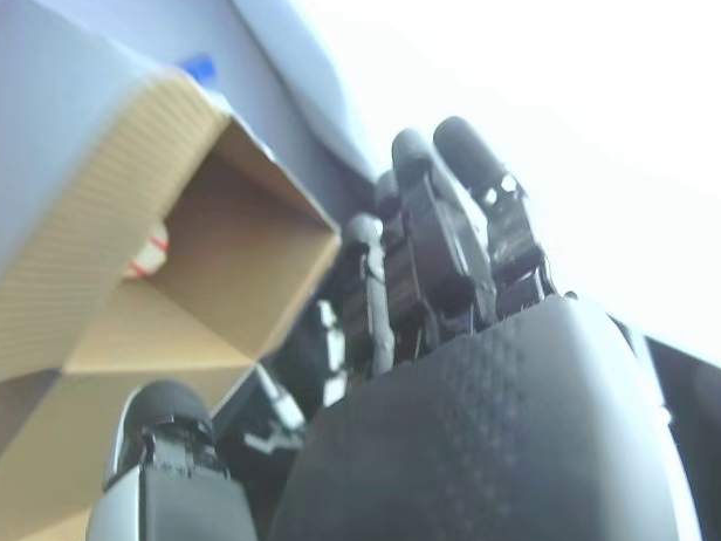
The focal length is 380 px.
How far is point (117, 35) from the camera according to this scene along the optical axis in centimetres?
28.5

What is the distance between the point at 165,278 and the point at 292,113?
0.782ft

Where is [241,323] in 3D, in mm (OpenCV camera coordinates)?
(-106, 48, 352)

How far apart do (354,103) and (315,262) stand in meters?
0.159

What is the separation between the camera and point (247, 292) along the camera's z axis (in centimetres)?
35.5

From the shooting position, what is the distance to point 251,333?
13.75 inches

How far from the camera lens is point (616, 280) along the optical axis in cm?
43.0

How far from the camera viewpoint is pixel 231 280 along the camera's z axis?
1.180ft

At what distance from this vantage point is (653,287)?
0.413 m

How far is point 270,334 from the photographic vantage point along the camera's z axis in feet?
1.138

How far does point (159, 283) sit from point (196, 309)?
0.149 ft

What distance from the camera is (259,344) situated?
347 mm

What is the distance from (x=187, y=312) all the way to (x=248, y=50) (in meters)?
0.252

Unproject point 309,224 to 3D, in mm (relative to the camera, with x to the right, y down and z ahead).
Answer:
(-46, -41, 354)

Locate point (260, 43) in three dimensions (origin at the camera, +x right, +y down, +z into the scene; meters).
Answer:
(-0.095, -0.218, 0.390)

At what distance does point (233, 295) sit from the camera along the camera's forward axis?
0.357 metres
